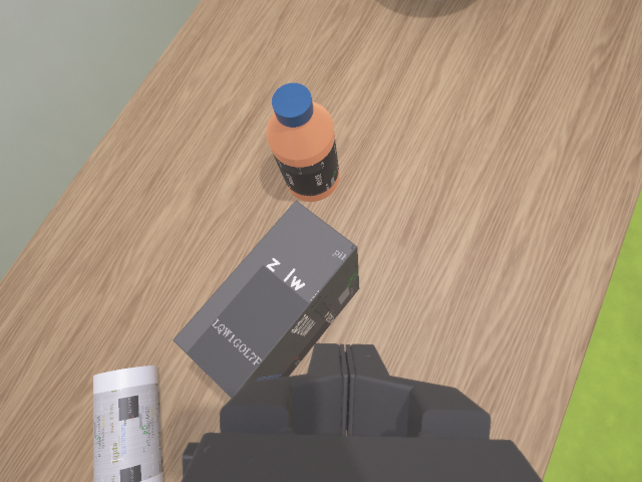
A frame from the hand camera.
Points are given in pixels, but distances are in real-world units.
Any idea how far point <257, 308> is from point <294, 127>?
approx. 14 cm
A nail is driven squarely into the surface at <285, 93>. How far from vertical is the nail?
approx. 0°
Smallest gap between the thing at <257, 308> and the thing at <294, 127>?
approx. 6 cm
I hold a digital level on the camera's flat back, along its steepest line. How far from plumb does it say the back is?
approx. 72°
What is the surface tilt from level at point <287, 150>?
approx. 58°
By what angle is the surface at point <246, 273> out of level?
approx. 0°
